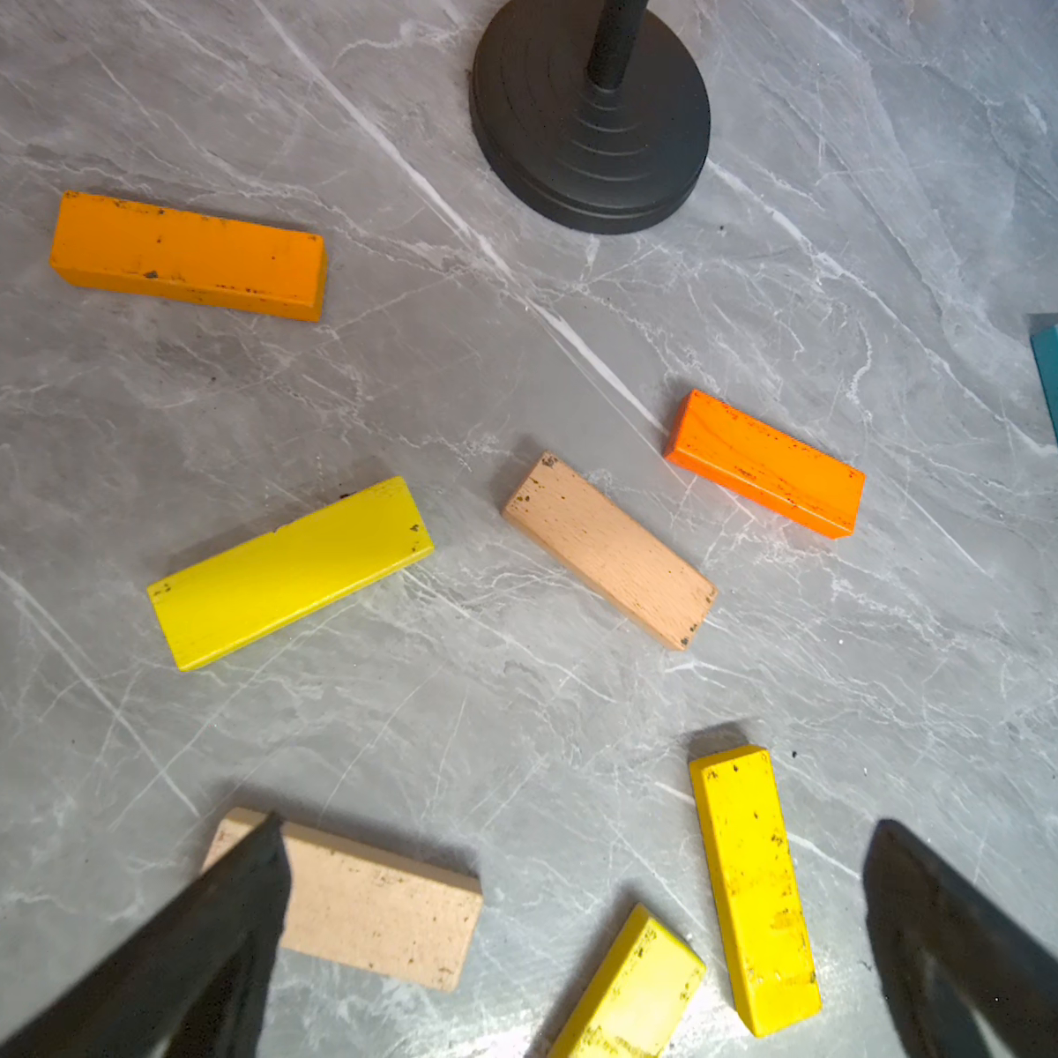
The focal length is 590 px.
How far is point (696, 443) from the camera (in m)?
0.25
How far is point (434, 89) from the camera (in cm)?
26.8
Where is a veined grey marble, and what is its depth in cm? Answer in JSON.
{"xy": [979, 167], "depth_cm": 34.1}
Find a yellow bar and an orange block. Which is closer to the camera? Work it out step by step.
Yellow bar: at (221, 604), depth ~ 19.9 cm
Orange block: at (726, 446), depth ~ 25.5 cm
Compare the depths: 19.9 < 25.5
Answer: yellow bar
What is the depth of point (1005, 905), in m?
0.26
